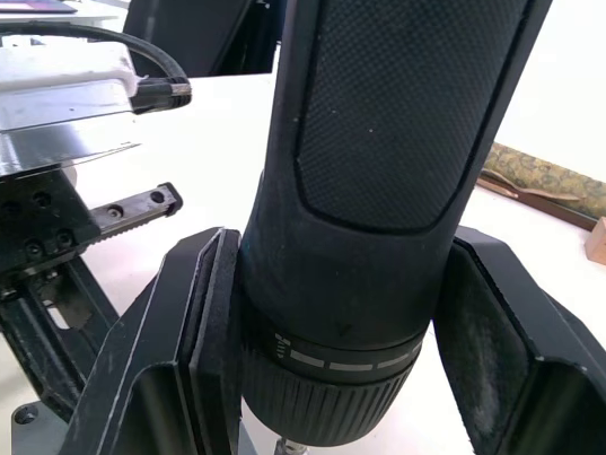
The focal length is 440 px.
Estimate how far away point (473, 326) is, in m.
0.072
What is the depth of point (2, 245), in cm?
12.5
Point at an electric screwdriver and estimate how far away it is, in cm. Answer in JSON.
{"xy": [406, 46], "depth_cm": 5.9}
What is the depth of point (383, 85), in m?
0.061
